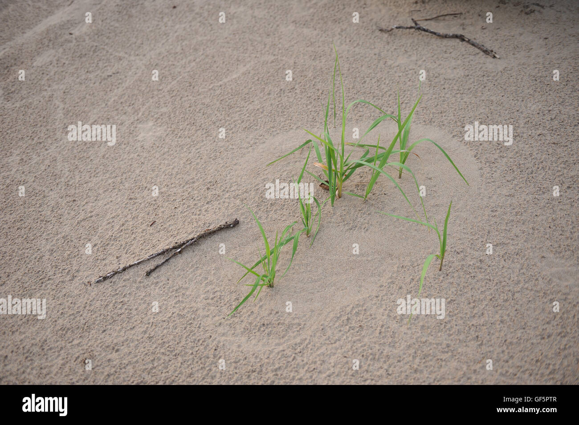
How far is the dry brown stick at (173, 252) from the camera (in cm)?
130.8
